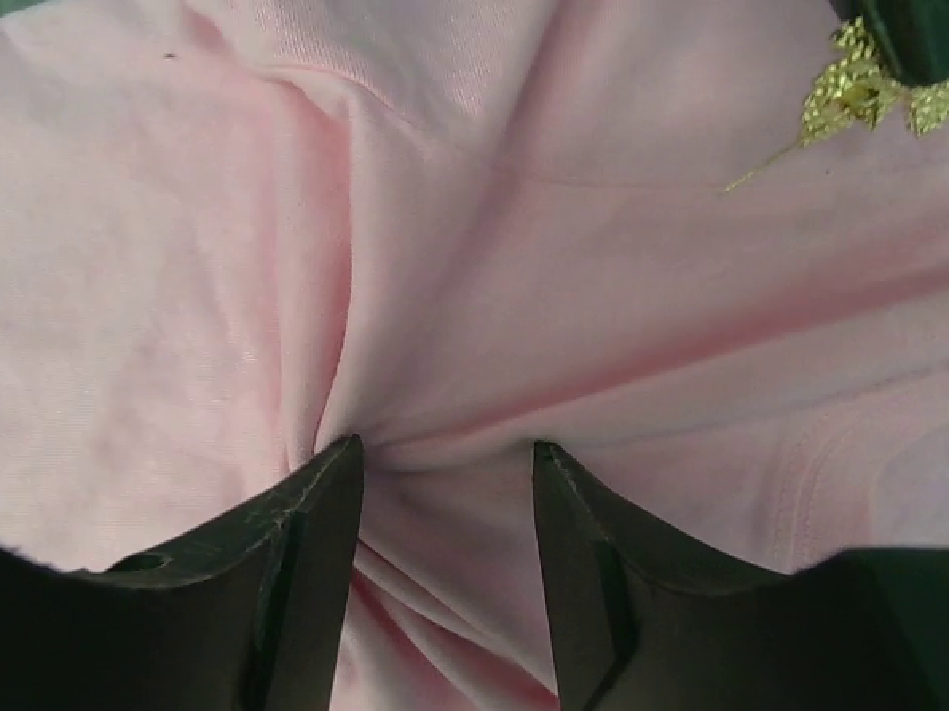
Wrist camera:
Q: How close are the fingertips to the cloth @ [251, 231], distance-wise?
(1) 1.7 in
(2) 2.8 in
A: (2)
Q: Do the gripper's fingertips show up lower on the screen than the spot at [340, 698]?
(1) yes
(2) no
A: (2)
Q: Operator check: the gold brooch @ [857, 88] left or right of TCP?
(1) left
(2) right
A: (2)
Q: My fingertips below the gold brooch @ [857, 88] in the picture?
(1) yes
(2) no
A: (1)
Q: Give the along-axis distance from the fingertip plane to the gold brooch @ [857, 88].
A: 0.6 in.
